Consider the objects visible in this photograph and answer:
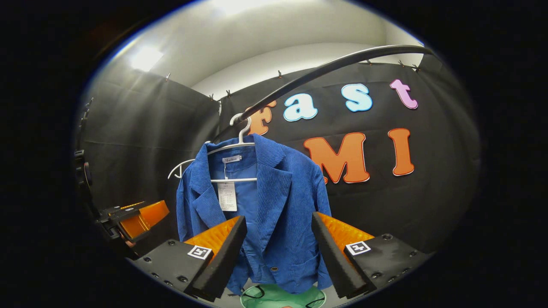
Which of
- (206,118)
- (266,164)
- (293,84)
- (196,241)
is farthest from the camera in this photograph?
(206,118)

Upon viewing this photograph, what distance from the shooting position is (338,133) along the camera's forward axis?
2.482ft

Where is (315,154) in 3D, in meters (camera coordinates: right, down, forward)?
(0.244, -0.021, 0.802)

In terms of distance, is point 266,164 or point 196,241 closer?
point 196,241

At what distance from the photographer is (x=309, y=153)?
821 mm

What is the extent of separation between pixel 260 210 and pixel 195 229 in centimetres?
21.1

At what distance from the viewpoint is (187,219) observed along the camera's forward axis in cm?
31.8

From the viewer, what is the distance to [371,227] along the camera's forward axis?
592 millimetres

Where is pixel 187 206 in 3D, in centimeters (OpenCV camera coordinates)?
(-26.5, 17.0, 33.0)

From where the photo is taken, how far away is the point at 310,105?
2.806ft

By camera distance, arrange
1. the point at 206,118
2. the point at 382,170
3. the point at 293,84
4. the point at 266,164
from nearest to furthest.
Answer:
1. the point at 293,84
2. the point at 266,164
3. the point at 382,170
4. the point at 206,118

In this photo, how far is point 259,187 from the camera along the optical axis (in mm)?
296

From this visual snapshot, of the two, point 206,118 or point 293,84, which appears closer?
point 293,84

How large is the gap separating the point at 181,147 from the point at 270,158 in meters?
0.862

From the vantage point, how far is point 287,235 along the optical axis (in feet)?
0.932

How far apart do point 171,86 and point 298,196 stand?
124.2cm

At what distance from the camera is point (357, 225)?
0.635 m

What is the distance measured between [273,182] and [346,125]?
683mm

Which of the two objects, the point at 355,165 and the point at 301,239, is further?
the point at 355,165

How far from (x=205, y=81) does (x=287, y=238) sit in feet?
8.163

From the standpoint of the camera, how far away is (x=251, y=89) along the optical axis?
1.113m

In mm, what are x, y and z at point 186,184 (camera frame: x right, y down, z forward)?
(-253, 87, 329)

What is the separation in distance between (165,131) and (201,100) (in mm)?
471
